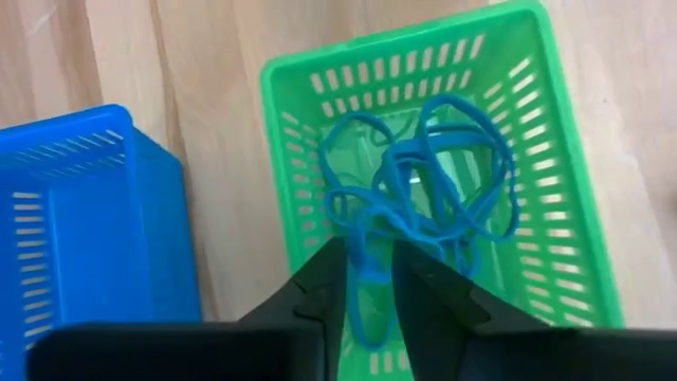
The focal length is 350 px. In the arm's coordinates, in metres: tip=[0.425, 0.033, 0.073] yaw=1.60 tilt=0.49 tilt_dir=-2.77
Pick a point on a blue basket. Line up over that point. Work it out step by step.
Blue basket: pixel (97, 264)
Where the gripper would land: (384, 240)
Offset right in the picture ≈ -0.170 m
Offset up in the picture ≈ -0.017 m
Picture right, in the arm's axes = (cos(yaw), sin(yaw)) = (cos(1.60), sin(1.60)) = (-0.029, 1.000)
Picture up, in the arm's axes = (-sin(yaw), cos(yaw)) = (-1.000, -0.029)
Move = offset right * picture right + offset up * picture up = -0.170 * (-0.029, 1.000) + (-0.017) * (-1.000, -0.029) = (0.022, -0.170) m
New position = tip + move = (0.425, 0.033) + (0.022, -0.170) = (0.447, -0.137) m
Distance to move = sqrt(0.022^2 + (-0.170)^2) = 0.171 m
Lined up before the move (within 0.02 m)? 0.171 >= 0.02, so no
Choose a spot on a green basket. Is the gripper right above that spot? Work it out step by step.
Green basket: pixel (478, 54)
Where the gripper would land: (384, 240)
Offset right in the picture ≈ 0.042 m
Offset up in the picture ≈ 0.082 m
Picture right, in the arm's axes = (cos(yaw), sin(yaw)) = (cos(1.60), sin(1.60)) = (-0.029, 1.000)
Picture up, in the arm's axes = (-sin(yaw), cos(yaw)) = (-1.000, -0.029)
Move = offset right * picture right + offset up * picture up = 0.042 * (-0.029, 1.000) + 0.082 * (-1.000, -0.029) = (-0.083, 0.040) m
New position = tip + move = (0.425, 0.033) + (-0.083, 0.040) = (0.342, 0.073) m
Distance to move = sqrt((-0.083)^2 + 0.040^2) = 0.092 m
Lined up (within 0.02 m)? 0.092 >= 0.02, so no
